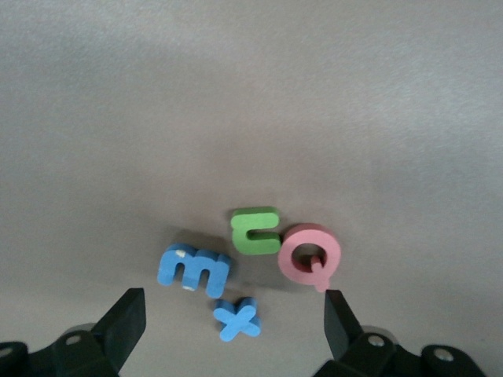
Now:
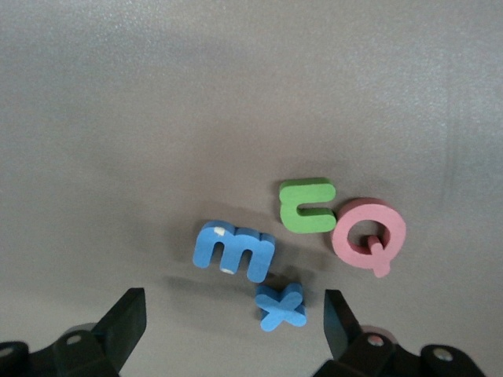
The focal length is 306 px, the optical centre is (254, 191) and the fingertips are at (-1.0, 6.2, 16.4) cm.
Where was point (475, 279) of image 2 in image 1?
[404, 291]
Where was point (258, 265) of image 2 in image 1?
[216, 282]
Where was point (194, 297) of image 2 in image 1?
[160, 311]
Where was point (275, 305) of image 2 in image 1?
[232, 317]
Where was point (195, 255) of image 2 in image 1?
[159, 275]
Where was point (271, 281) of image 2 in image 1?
[228, 296]
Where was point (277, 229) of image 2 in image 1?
[232, 251]
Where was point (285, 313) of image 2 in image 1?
[241, 325]
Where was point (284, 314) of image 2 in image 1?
[240, 325]
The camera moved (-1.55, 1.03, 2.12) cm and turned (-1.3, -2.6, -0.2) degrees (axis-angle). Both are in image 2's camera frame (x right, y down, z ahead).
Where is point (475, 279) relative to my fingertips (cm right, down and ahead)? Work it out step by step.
Same point in image 1: (404, 291)
Lens distortion: small
Corrected for the turn = (404, 291) rotated by (1.3, 2.6, 0.2) degrees = (420, 286)
Parallax in x = 420 − 475 = -55 px
Pixels from centre = 420 − 254 = 166 px
Depth = (focal length × move right − pixels from centre × move ahead) / parallax = (306 × (-1.55) − 166 × 2.12) / (-55) = (-474.3 − 351.92) / (-55) = -826.22 / (-55) = 15.0 cm
Right of the camera ≈ 11.0 cm
Down from the camera ≈ 4.3 cm
Offset = (right, down, depth) − fingertips = (11.0, 4.3, 15.0) − (-1.0, 6.2, 16.4) = (12.0, -1.9, -1.4) cm
Would the fingertips close on that exact spot? no
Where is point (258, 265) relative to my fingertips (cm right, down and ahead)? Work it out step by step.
Same point in image 1: (216, 282)
Lens distortion: small
Corrected for the turn = (216, 282) rotated by (1.3, 2.6, 0.2) degrees = (230, 274)
Parallax in x = 230 − 258 = -28 px
Pixels from centre = 230 − 254 = -24 px
Depth = (focal length × move right − pixels from centre × move ahead) / parallax = (306 × (-1.55) − (-24) × 2.12) / (-28) = (-474.3 − (-50.88)) / (-28) = -423.42 / (-28) = 15.1 cm
Right of the camera = (x − centre x) × depth / focal length = (258 − 254) × 15.1 / 306 = 0.2 cm
Down from the camera = (y − centre y) × depth / focal length = (265 − 191) × 15.1 / 306 = 3.7 cm
Offset = (right, down, depth) − fingertips = (0.2, 3.7, 15.1) − (-1.0, 6.2, 16.4) = (1.2, -2.5, -1.3) cm
Would the fingertips close on that exact spot? no
